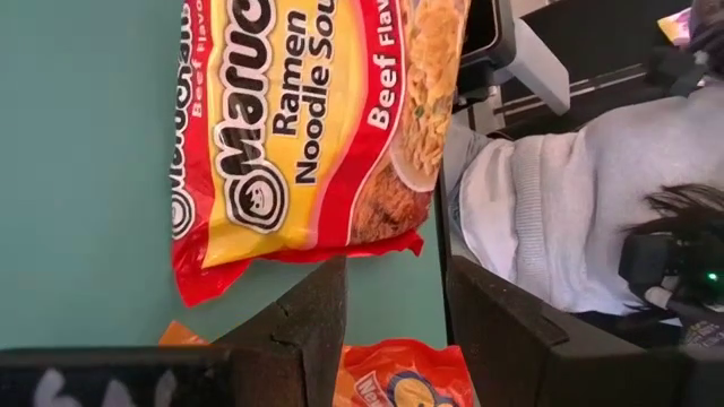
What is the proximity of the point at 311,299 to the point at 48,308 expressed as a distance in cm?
7.3

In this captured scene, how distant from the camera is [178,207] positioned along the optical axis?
0.355ft

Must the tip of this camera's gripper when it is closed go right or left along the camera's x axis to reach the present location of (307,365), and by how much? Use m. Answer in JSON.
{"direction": "left", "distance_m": 0.020}

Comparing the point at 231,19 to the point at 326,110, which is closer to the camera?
the point at 231,19

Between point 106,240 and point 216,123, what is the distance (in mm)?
46

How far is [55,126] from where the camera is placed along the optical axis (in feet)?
0.321

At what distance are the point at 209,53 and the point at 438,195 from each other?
153 millimetres

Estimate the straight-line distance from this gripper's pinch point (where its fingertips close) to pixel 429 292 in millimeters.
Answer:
98

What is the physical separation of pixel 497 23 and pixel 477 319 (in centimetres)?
17.1

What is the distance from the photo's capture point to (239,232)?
110 mm

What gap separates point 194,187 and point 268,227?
0.080 ft

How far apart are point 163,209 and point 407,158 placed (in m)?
0.090

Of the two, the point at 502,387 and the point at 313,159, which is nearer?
the point at 502,387

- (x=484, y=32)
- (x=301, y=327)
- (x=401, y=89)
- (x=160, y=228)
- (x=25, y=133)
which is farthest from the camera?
(x=484, y=32)

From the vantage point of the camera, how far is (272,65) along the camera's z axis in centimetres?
10.6

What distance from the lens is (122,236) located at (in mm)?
106

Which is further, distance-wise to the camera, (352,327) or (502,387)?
(352,327)

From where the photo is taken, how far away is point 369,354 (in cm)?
13.4

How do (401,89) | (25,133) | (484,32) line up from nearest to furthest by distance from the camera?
(25,133) → (401,89) → (484,32)

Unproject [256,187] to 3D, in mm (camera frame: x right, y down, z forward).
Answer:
(-32, -6, 109)

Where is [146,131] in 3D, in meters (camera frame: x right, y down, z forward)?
(-0.068, -0.024, 0.114)

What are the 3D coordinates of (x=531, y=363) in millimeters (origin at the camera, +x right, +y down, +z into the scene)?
(28, 26, 61)

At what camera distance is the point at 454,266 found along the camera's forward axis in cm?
9.9

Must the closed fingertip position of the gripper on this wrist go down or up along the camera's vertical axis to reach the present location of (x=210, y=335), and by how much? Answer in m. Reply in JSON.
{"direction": "down", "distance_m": 0.023}

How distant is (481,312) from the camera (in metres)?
0.080

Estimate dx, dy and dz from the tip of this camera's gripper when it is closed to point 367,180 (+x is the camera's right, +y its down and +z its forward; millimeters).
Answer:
(-9, -29, 30)

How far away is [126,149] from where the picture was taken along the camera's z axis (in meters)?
0.109
